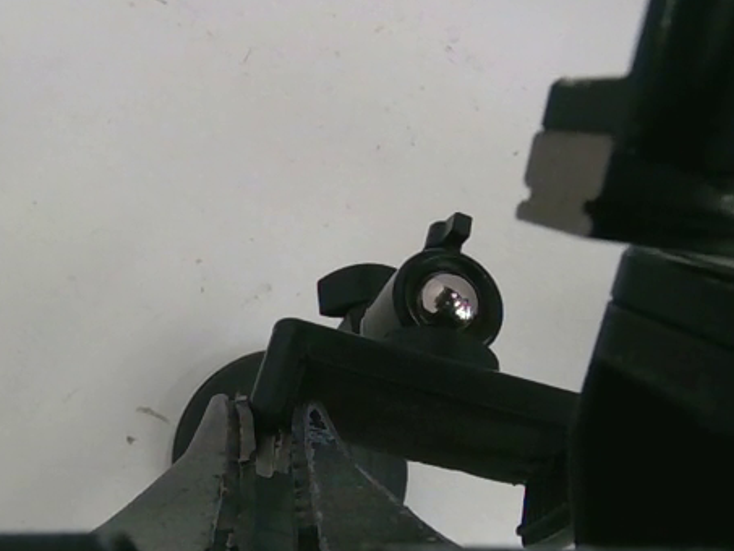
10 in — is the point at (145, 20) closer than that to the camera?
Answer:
nope
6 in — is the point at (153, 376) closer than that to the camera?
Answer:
nope
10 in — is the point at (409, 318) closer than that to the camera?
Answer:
yep
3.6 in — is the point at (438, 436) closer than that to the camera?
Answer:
nope
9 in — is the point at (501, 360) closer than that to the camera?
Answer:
nope
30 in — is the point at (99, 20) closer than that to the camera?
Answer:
yep
